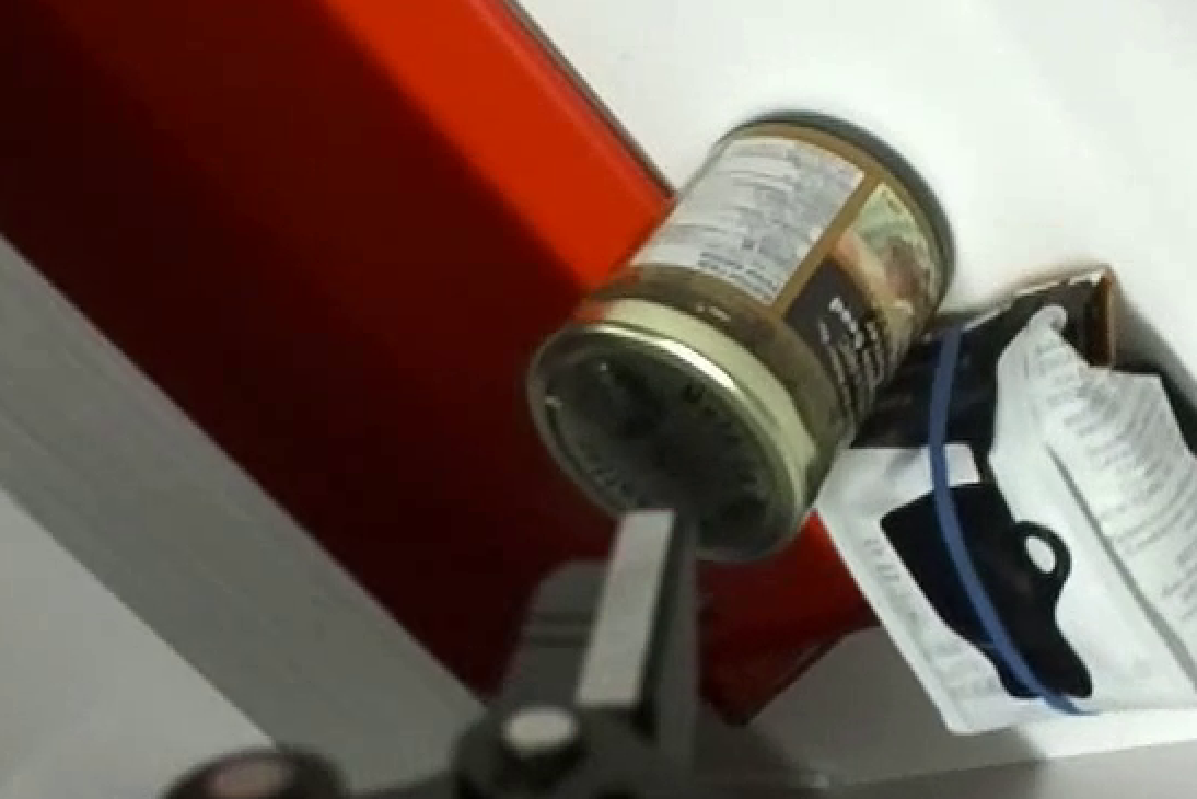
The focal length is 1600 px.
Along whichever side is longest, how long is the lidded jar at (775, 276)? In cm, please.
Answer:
about 11.1 centimeters
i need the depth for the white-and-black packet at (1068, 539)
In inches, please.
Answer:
about 14.8 inches
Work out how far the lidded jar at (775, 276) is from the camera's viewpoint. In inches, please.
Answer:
about 14.3 inches
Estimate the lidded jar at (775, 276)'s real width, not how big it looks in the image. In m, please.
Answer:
about 0.065 meters
